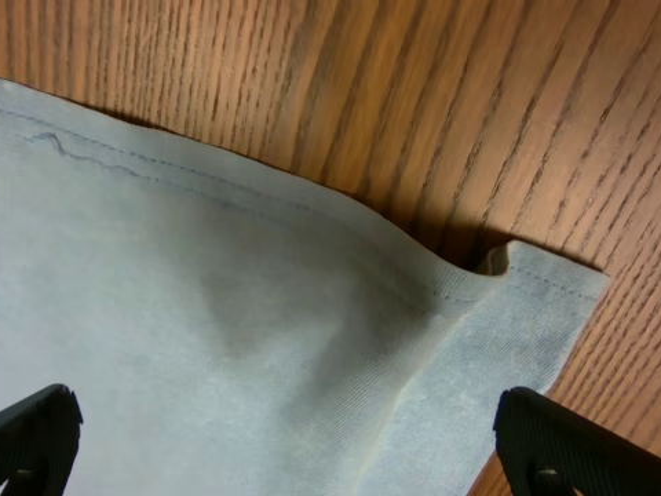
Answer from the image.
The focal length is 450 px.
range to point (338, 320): 16cm
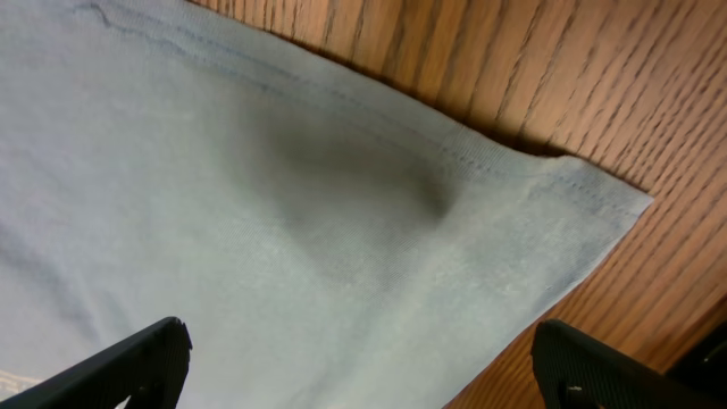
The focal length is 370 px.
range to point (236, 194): 15cm
